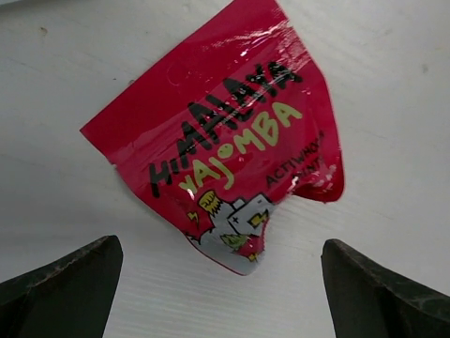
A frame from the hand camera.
> Grasp planning: width of the packet seen at (x=224, y=130)?
(A) 8.6 centimetres
(B) 4.5 centimetres
(A)
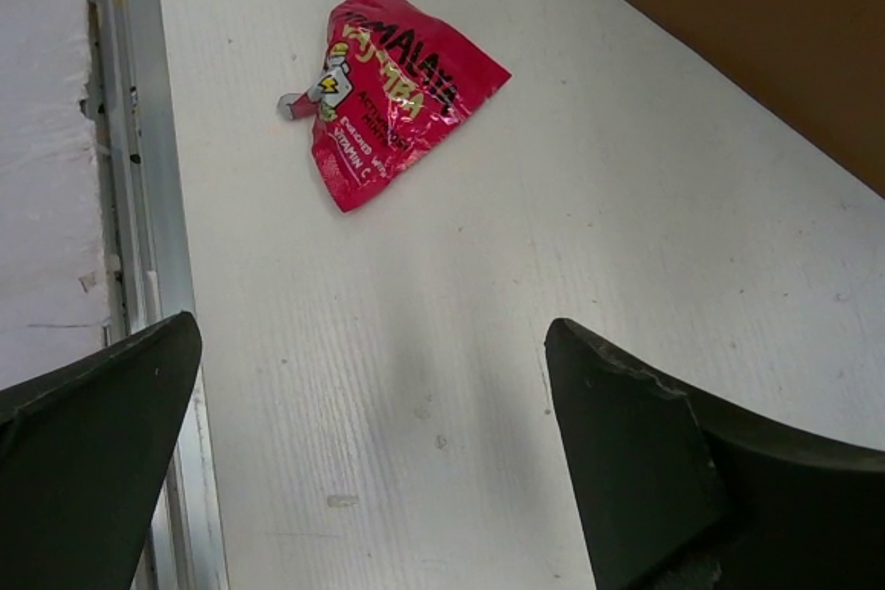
> Grasp planning: width of the bagged red packet seen at (x=401, y=80)?
(A) 4.3 centimetres
(B) 6.1 centimetres
(C) 12.3 centimetres
(D) 8.7 centimetres
(D)
